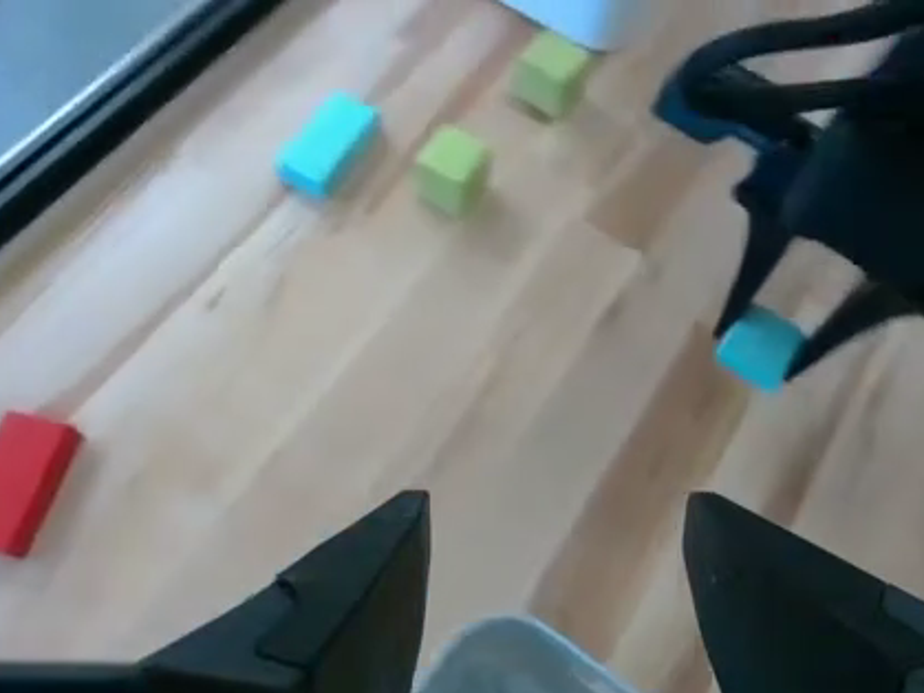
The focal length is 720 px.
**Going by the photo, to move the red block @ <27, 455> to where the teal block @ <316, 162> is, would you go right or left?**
right

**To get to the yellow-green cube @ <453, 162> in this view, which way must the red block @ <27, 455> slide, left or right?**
right

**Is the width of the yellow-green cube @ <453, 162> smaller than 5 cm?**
yes

